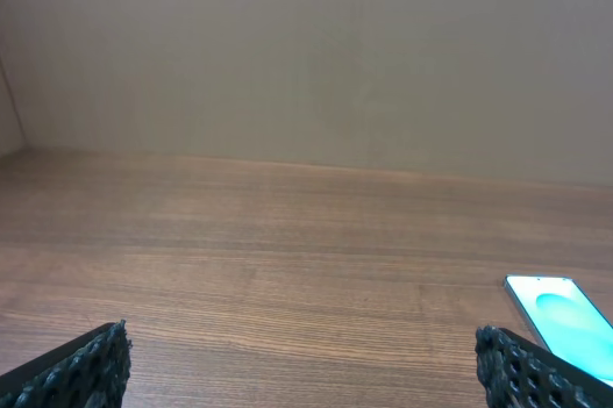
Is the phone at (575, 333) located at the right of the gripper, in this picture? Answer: yes
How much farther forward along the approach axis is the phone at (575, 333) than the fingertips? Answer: 171 millimeters
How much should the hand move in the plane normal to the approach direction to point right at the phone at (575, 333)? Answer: right 227 millimeters; down 164 millimeters
